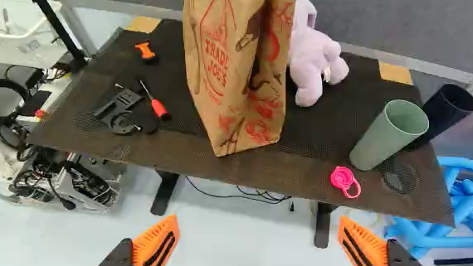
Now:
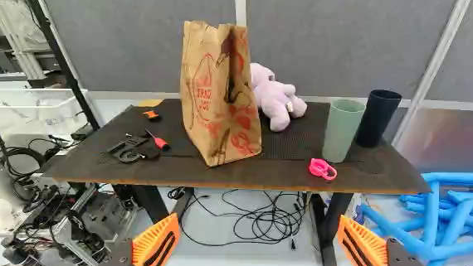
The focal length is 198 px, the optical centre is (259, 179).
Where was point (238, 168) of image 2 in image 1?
[250, 163]
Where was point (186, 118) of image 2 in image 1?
[190, 74]
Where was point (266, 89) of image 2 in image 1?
[302, 42]
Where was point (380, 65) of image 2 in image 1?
[462, 22]
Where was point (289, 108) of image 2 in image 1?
[325, 76]
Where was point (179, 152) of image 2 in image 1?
[181, 126]
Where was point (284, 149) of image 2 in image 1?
[306, 138]
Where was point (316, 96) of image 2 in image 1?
[363, 47]
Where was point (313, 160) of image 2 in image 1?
[338, 168]
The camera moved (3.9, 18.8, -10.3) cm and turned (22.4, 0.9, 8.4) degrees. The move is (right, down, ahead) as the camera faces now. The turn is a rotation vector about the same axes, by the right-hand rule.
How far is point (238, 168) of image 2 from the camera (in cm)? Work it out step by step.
Same point in image 1: (250, 163)
Lens distortion: small
With the camera's turn undone = (250, 163) rotated by (-22.4, -0.9, -8.4) degrees = (250, 244)
Parallax in y = 244 - 168 = 76 px
Pixels from centre = 244 - 179 = 65 px
Depth = (focal length · move down - pixels from centre · move ahead) / parallax = (198 · 18.8 - 65 · (-10.3)) / 76 = (3722.4 - (-669.5)) / 76 = 4391.9 / 76 = 57.8 cm
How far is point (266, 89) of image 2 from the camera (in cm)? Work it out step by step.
Same point in image 1: (302, 42)
Lens distortion: small
With the camera's turn undone = (302, 42) rotated by (-22.4, -0.9, -8.4) degrees = (280, 132)
Parallax in y = 132 - 89 = 43 px
Pixels from centre = 132 - 179 = -47 px
Depth = (focal length · move down - pixels from centre · move ahead) / parallax = (198 · 18.8 - (-47) · (-10.3)) / 43 = (3722.4 - 484.1) / 43 = 3238.3 / 43 = 75.3 cm
